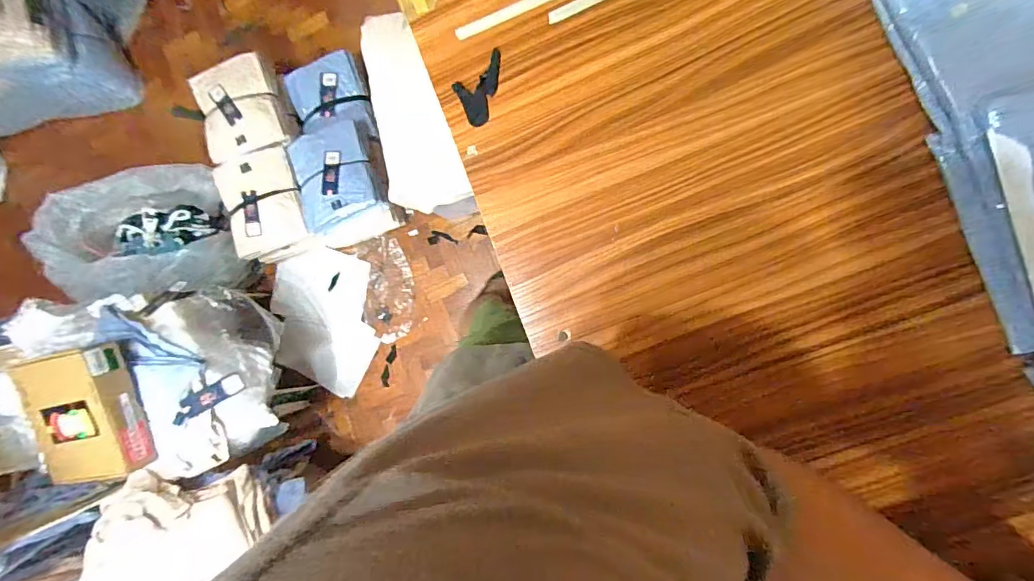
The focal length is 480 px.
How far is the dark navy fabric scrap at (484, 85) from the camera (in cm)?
50.2
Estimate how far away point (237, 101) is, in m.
1.272
